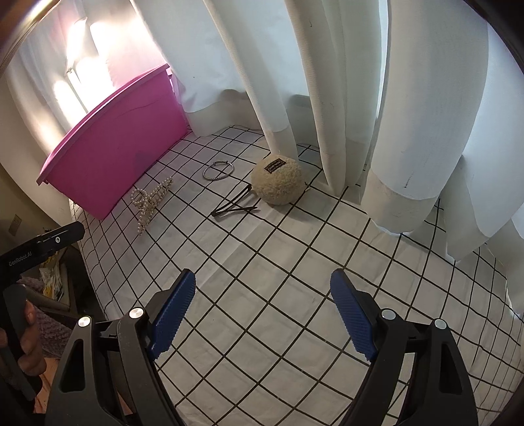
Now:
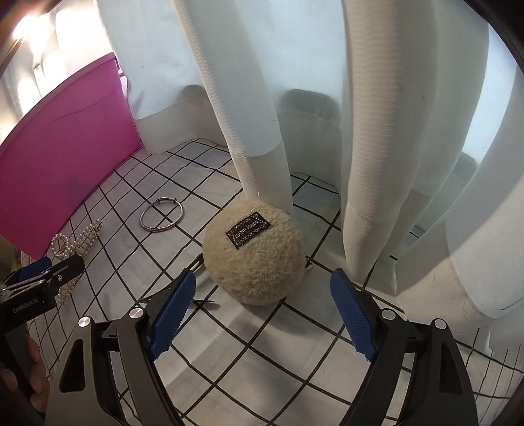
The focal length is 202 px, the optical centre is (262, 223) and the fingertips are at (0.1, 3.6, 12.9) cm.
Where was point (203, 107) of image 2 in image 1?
[238, 103]
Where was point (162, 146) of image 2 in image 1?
[208, 131]
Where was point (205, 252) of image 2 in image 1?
[253, 179]
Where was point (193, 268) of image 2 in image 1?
[243, 193]
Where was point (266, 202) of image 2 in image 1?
[283, 155]
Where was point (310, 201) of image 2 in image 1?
[309, 158]
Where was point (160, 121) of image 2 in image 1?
[207, 114]
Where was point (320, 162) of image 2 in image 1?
[314, 136]
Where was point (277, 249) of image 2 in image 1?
[289, 171]
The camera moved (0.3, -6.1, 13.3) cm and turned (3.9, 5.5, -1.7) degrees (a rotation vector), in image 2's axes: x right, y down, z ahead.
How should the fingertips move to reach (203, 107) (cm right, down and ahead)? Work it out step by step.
Same point in image 1: (238, 103)
Lens distortion: too large to triangulate
Estimated depth ≈ 22.6 cm
Right of the camera ≈ -7.8 cm
Down from the camera ≈ -15.3 cm
Offset = (right, down, depth) - fingertips = (-7.8, -15.3, 22.6) - (0.1, 3.6, 12.9) = (-7.9, -18.9, 9.7) cm
Between the fingers? no
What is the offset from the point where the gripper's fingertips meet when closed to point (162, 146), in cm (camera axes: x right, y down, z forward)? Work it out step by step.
Same point in image 1: (208, 131)
Lens distortion: too large to triangulate
Estimated depth ≈ 26.5 cm
Right of the camera ≈ -15.4 cm
Down from the camera ≈ -11.8 cm
Offset = (right, down, depth) - fingertips = (-15.4, -11.8, 26.5) - (0.1, 3.6, 12.9) = (-15.5, -15.4, 13.6) cm
Between the fingers? no
